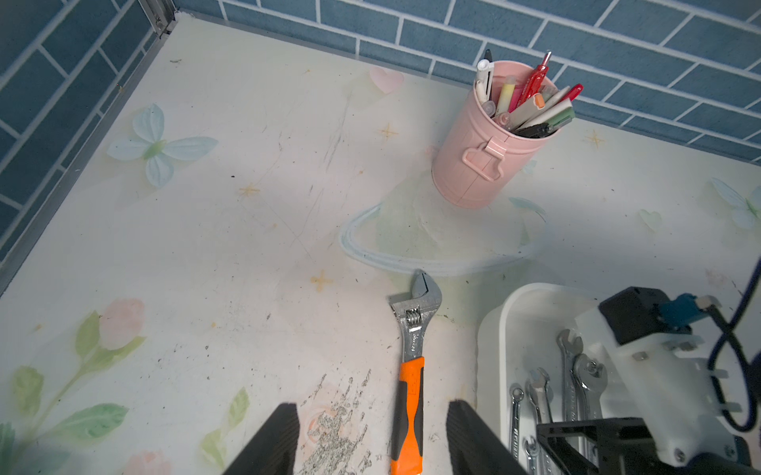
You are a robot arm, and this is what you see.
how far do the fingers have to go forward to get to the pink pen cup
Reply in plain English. The forward distance from the fingertips along the gripper's pointing direction to the pink pen cup is 0.22 m.
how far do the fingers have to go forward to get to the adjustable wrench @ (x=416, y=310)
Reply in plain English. The forward distance from the fingertips along the gripper's pointing direction to the adjustable wrench @ (x=416, y=310) is 0.16 m.
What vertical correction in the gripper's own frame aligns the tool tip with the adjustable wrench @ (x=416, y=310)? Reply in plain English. The gripper's vertical error to the adjustable wrench @ (x=416, y=310), expressed in its own frame, is 0.09 m down.
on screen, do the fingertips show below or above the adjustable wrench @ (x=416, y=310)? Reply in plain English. In the picture, the fingertips are below the adjustable wrench @ (x=416, y=310).
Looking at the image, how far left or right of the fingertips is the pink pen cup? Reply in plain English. Lining my fingers up with the pink pen cup takes a sideways move of 0.11 m right.
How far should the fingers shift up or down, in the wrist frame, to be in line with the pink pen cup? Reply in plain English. To line the gripper up with the pink pen cup in its own frame, it must move 0.05 m up.
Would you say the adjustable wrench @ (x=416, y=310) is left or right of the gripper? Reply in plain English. To reach the adjustable wrench @ (x=416, y=310), the hand has to go right.
